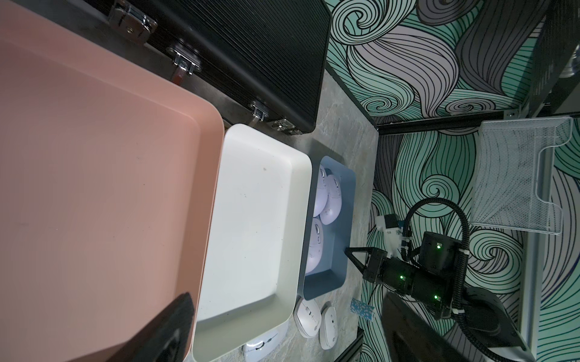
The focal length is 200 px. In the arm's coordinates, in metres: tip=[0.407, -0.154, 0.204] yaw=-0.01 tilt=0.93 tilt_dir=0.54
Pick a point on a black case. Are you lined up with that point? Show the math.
Black case: pixel (258, 42)
Where the gripper would land if lowered vertically: (154, 230)
Offset right in the picture ≈ 0.090 m
Offset up in the picture ≈ 0.202 m
Picture right, in the arm's axes = (cos(yaw), sin(yaw)) = (cos(-0.01), sin(-0.01)) = (1.000, -0.010)
Picture up, in the arm's axes = (-sin(yaw), cos(yaw)) = (0.010, 1.000)
Move = offset right × picture right + offset up × picture up = 0.090 × (1.000, -0.010) + 0.202 × (0.010, 1.000) = (0.092, 0.201) m
Target = tip + move = (0.407, -0.154) + (0.092, 0.201) = (0.499, 0.047) m
Distance to move = √(0.092² + 0.201²) = 0.221 m
Lined up (within 0.02 m)? 0.221 ≥ 0.02, so no
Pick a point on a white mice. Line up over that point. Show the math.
White mice: pixel (307, 312)
Where the gripper would land if lowered vertically: (154, 230)
Offset right in the picture ≈ 0.274 m
Offset up in the picture ≈ -0.213 m
Picture right, in the arm's axes = (cos(yaw), sin(yaw)) = (cos(-0.01), sin(-0.01)) = (1.000, -0.010)
Picture up, in the arm's axes = (-sin(yaw), cos(yaw)) = (0.010, 1.000)
Move = offset right × picture right + offset up × picture up = 0.274 × (1.000, -0.010) + (-0.213) × (0.010, 1.000) = (0.272, -0.216) m
Target = tip + move = (0.407, -0.154) + (0.272, -0.216) = (0.679, -0.370) m
Distance to move = √(0.272² + (-0.216)²) = 0.347 m
Lined up before the move (within 0.02 m)? 0.347 ≥ 0.02, so no
